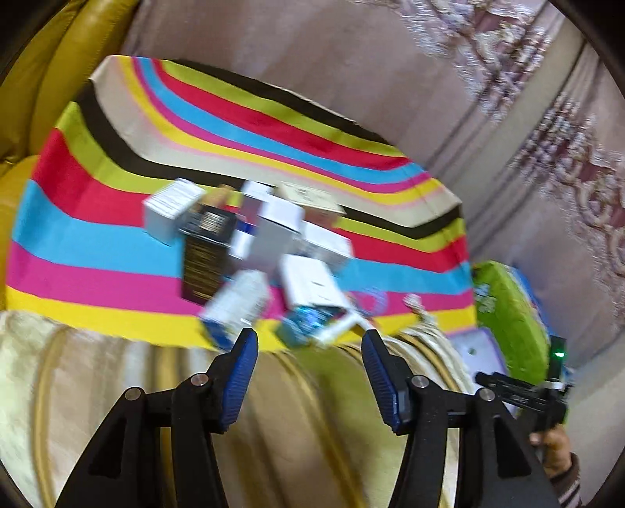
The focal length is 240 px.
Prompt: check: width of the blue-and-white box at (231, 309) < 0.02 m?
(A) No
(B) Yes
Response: A

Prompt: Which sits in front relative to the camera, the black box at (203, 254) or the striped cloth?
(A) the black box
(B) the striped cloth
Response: A

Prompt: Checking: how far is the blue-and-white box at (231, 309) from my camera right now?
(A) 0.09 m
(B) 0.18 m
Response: B

